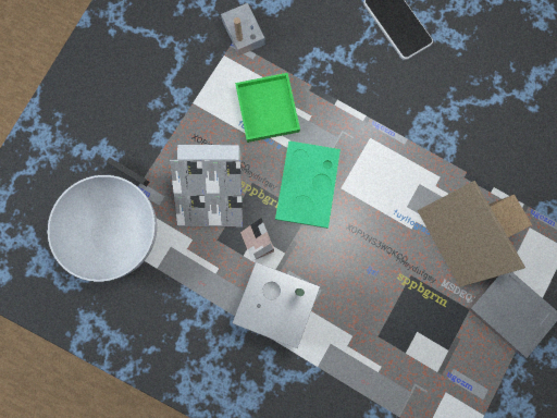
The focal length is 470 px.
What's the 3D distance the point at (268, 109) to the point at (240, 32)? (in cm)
About 14.0 centimetres

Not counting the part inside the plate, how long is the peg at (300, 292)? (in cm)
About 6.7 centimetres

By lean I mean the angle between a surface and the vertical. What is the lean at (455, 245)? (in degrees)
About 28°

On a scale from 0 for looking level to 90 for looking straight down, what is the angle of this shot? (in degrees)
About 81°

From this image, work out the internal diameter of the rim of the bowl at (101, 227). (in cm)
About 16.3 centimetres

